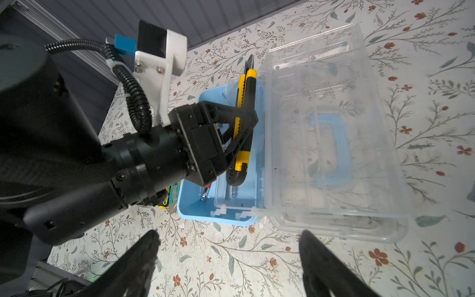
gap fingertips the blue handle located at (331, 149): 28 centimetres
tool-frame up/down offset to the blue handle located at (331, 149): 5 centimetres down
